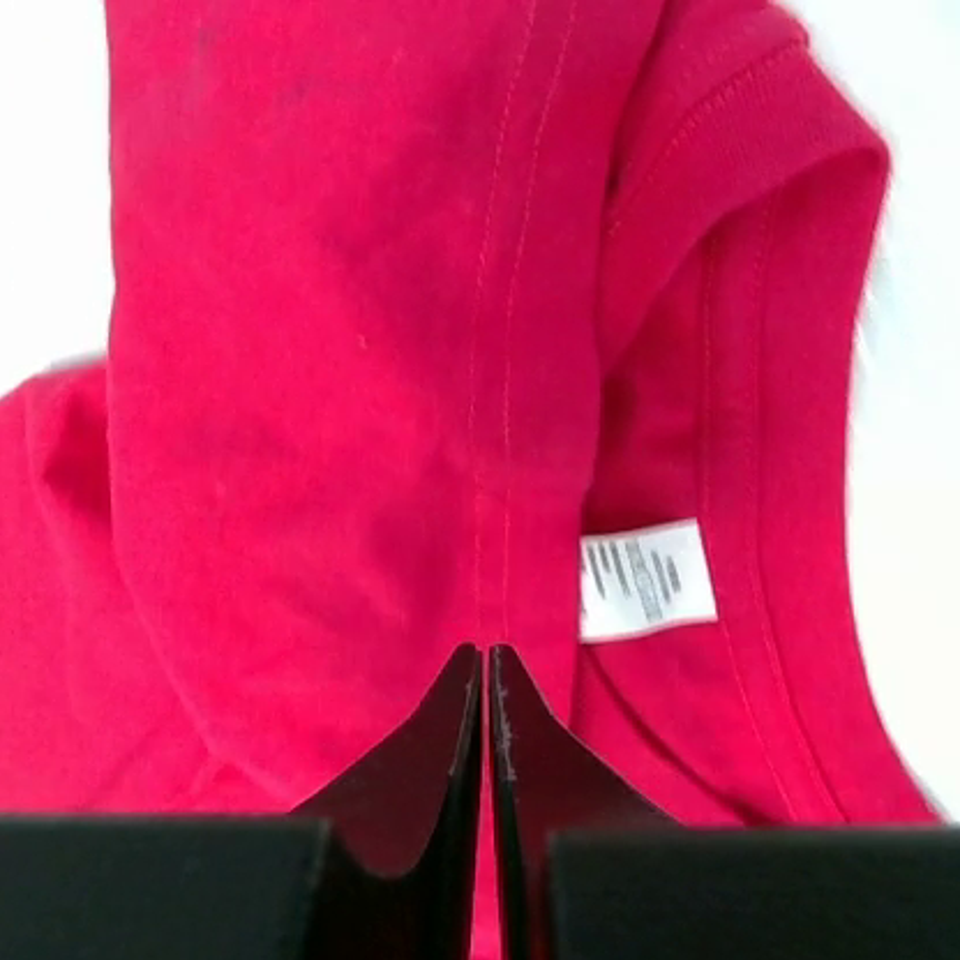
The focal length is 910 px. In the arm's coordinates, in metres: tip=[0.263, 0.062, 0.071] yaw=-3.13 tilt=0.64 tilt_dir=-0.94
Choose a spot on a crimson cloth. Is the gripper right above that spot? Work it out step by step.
Crimson cloth: at (490, 282)
Where the gripper would land: (581, 557)
Gap right in the picture ≈ -0.015 m
Gap up in the picture ≈ 0.057 m
Picture right, in the arm's axes = (cos(yaw), sin(yaw)) = (cos(-3.13), sin(-3.13)) = (-1.000, -0.012)
Picture up, in the arm's axes = (-sin(yaw), cos(yaw)) = (0.012, -1.000)
Move = gap right × picture right + gap up × picture up = -0.015 × (-1.000, -0.012) + 0.057 × (0.012, -1.000) = (0.016, -0.057) m
Target = tip + move = (0.263, 0.062) + (0.016, -0.057) = (0.279, 0.005) m
Length of the move = √(0.016² + (-0.057)²) = 0.059 m
Lined up (within 0.02 m)? 0.059 ≥ 0.02, so no
